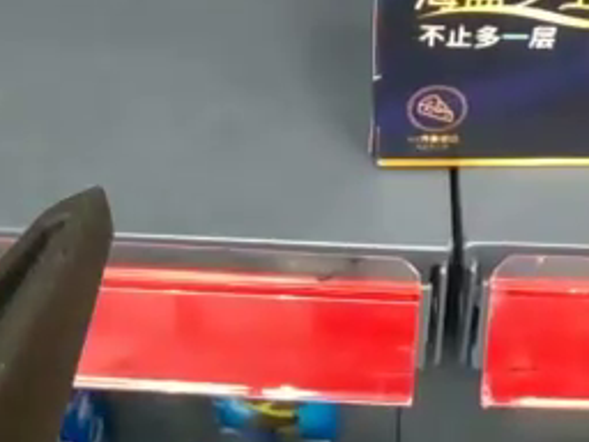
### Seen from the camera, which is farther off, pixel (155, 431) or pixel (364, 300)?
Pixel (155, 431)

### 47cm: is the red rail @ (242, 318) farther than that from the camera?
No

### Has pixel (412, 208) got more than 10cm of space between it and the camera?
Yes

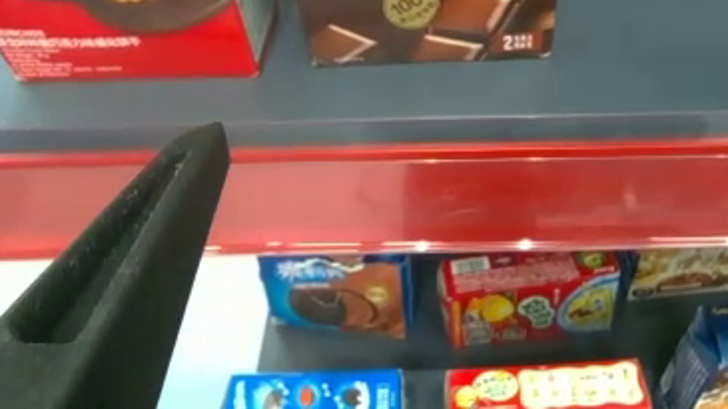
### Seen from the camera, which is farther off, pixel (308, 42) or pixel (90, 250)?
Pixel (308, 42)

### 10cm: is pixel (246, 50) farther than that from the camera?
Yes

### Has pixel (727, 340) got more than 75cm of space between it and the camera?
No

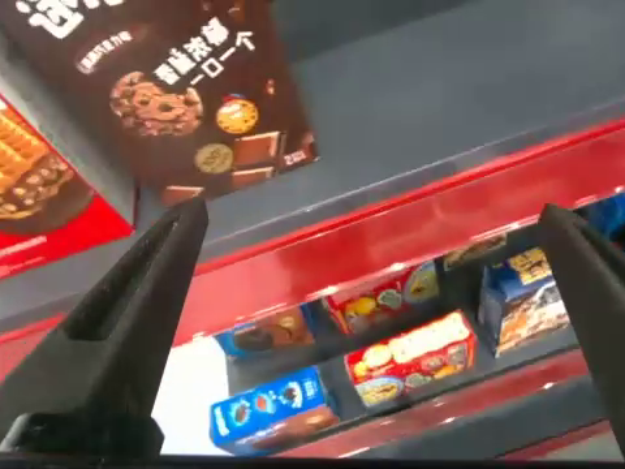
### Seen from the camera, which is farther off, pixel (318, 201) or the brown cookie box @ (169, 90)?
Pixel (318, 201)

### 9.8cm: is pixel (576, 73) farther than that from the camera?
Yes

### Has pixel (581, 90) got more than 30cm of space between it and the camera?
No

